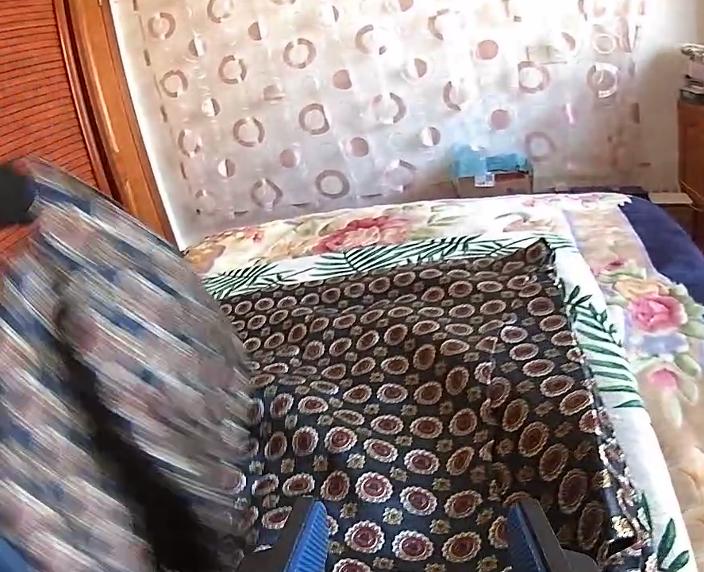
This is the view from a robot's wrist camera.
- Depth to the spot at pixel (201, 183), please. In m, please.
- 2.29 meters.
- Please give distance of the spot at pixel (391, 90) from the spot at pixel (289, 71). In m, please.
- 0.45 meters.
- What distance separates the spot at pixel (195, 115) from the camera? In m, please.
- 2.14 meters.
